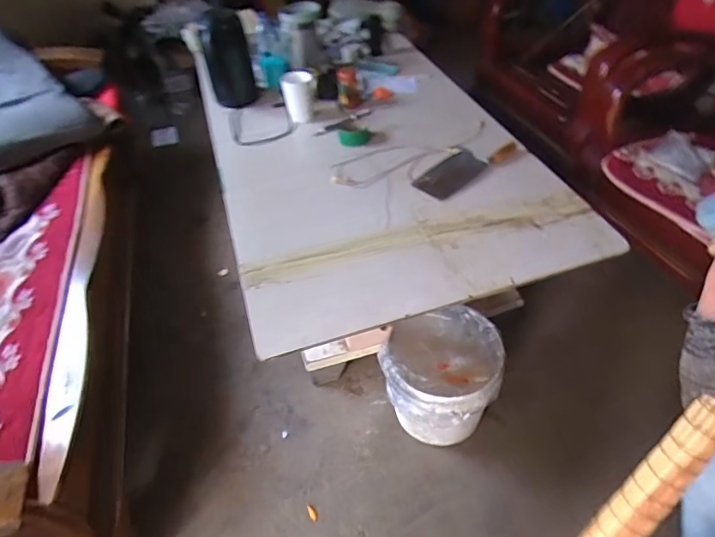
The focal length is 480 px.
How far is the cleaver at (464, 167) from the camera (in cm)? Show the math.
Endpoints: (428, 195), (510, 141)
Real size ≈ 26.1 cm
Size in the image = sqrt((510 - 428)^2 + (195 - 141)^2) = 98 px
Distance = focal length * real size / size in the image = 480 * 26.1 / 98 = 127.8 cm
